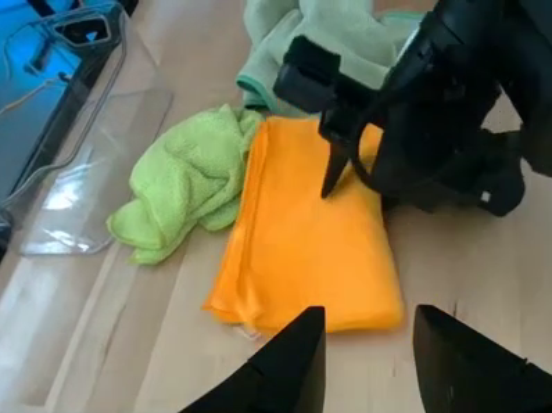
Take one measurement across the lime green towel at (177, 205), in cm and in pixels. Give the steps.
Real size ~ 16.6 cm
Endpoints: (149, 264), (228, 105)
Size in the image = sqrt((228 - 149)**2 + (264 - 105)**2) = 178 px
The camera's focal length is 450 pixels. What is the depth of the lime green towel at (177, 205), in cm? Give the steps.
Depth = focal length * real size / size in the image = 450 * 16.6 / 178 = 42.0 cm
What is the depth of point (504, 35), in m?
0.216
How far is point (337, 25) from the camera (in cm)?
40.1
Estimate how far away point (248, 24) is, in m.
0.493
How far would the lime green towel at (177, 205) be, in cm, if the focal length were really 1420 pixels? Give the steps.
Depth = focal length * real size / size in the image = 1420 * 16.6 / 178 = 132.4 cm
